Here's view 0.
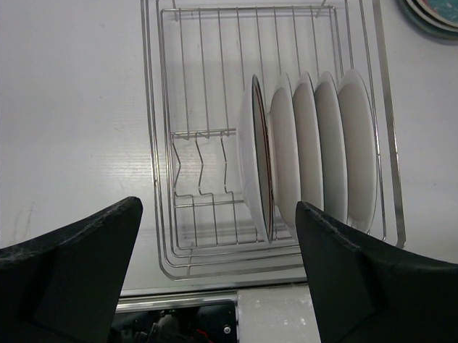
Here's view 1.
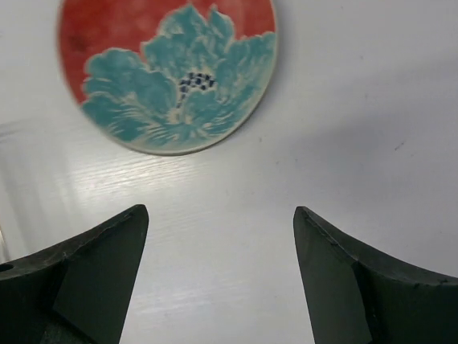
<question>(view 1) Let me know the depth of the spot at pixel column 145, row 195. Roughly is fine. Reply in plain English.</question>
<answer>The spot at pixel column 145, row 195 appears at a camera distance of 14 in.</answer>
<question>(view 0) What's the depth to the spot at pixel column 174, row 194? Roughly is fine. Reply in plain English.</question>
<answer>The estimated depth of the spot at pixel column 174, row 194 from the camera is 17 in.</answer>
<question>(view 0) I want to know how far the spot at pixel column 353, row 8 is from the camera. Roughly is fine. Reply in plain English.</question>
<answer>Looking through the camera, the spot at pixel column 353, row 8 is about 19 in away.</answer>
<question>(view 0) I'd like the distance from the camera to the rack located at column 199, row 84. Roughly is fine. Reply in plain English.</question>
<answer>The distance between the lens and the rack located at column 199, row 84 is 18 in.</answer>
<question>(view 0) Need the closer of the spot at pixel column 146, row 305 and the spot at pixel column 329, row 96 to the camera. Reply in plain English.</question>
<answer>When the spot at pixel column 146, row 305 and the spot at pixel column 329, row 96 are compared by distance to the camera, the closer is the spot at pixel column 329, row 96.</answer>
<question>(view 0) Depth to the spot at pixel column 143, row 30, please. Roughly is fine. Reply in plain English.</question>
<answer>Seen from the camera, the spot at pixel column 143, row 30 lies at a depth of 18 in.</answer>
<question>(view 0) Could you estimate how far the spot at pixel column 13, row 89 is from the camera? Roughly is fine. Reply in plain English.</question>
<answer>The picture puts the spot at pixel column 13, row 89 at a depth of 17 in.</answer>
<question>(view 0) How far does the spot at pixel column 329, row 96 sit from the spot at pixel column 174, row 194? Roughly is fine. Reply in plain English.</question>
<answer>Going straight from the spot at pixel column 174, row 194 to the spot at pixel column 329, row 96 covers 11 in.</answer>
